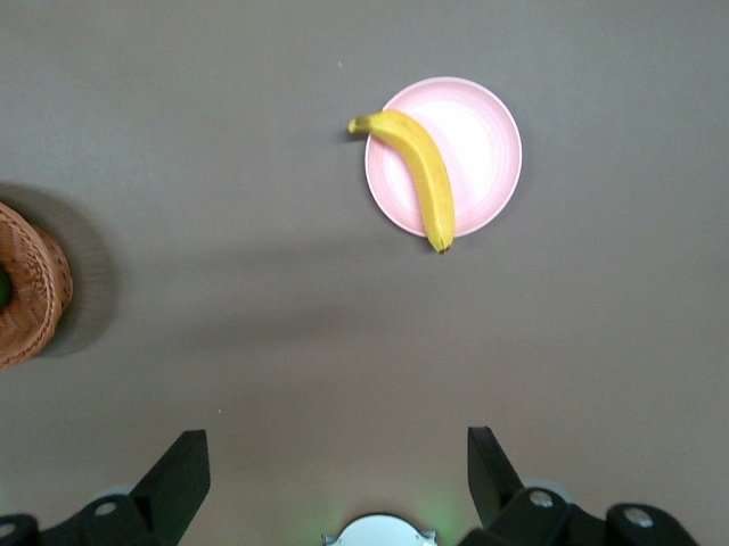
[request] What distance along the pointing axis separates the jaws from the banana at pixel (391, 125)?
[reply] 40.1 centimeters
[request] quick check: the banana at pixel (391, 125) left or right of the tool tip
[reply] right
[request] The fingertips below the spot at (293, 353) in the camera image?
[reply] yes
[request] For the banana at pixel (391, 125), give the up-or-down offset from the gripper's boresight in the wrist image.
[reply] up 19.8 centimeters
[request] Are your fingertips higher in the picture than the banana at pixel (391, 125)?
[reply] no
